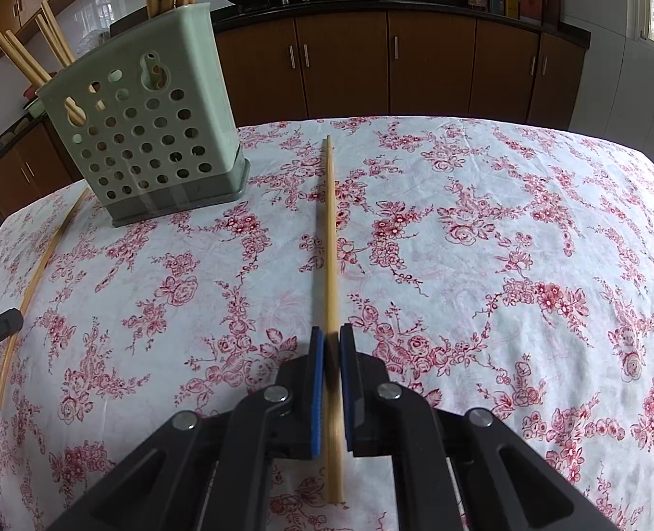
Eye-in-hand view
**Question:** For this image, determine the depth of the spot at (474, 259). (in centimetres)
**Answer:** 15.2 cm

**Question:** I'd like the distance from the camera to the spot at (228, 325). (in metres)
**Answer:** 0.139 m

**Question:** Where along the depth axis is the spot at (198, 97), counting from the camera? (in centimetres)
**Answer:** 14.2 cm

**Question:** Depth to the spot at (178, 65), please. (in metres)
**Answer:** 0.122 m

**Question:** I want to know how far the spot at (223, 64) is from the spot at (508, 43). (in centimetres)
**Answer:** 129.2 cm

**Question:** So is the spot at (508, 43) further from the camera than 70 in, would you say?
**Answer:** no

